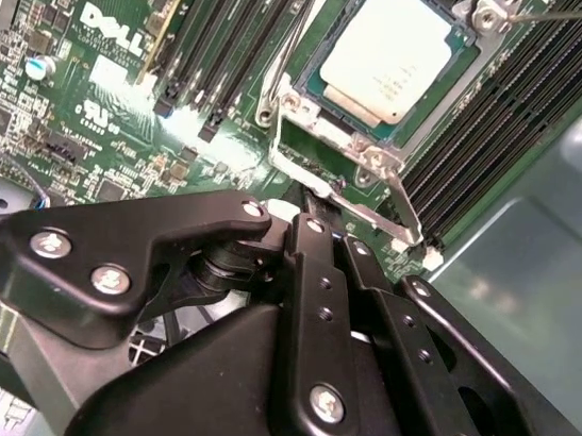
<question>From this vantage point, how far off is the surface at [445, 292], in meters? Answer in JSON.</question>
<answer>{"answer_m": 0.215}</answer>
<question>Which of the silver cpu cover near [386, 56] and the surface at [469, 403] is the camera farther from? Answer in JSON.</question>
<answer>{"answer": "silver cpu cover near [386, 56]"}</answer>
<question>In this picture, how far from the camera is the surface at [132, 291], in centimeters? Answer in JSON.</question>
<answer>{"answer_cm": 7.1}</answer>
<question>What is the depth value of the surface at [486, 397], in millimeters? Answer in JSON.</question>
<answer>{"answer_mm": 100}</answer>
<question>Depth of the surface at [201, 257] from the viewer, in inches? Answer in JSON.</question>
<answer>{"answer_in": 4.4}</answer>
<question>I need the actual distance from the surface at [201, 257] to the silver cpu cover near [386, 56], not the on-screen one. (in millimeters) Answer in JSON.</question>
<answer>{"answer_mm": 114}</answer>
